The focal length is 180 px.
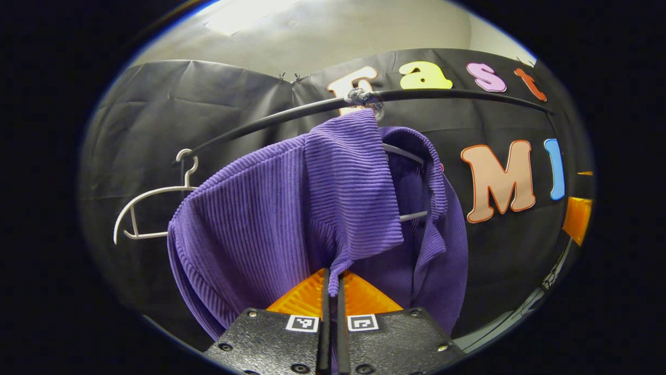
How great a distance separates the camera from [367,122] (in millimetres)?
124

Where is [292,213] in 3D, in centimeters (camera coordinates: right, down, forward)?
(-2.6, 1.9, 10.8)

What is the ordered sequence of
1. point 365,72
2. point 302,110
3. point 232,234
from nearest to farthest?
point 232,234, point 302,110, point 365,72

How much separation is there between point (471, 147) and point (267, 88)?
94.7cm

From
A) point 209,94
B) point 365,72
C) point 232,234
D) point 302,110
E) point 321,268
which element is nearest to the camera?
point 232,234

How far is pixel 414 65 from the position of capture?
0.503m

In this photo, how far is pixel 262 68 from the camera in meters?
1.157

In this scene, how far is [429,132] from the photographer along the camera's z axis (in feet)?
1.637

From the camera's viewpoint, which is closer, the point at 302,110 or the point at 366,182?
the point at 366,182

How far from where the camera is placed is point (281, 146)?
11.9cm

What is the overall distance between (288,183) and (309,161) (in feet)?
0.071

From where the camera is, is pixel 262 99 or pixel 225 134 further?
pixel 262 99

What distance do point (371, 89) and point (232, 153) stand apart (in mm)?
639

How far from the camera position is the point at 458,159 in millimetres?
452

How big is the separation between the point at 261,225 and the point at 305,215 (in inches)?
1.21

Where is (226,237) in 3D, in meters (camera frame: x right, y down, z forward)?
(-0.071, 0.038, 0.096)

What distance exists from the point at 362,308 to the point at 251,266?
80 mm

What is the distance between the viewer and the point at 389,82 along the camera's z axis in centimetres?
57.4

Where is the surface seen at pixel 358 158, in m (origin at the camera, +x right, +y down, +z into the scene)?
(0.017, -0.022, 0.113)

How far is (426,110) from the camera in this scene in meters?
0.504

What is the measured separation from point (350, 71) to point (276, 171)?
0.857 m

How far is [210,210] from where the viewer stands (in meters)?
0.092

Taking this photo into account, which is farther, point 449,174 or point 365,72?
point 365,72
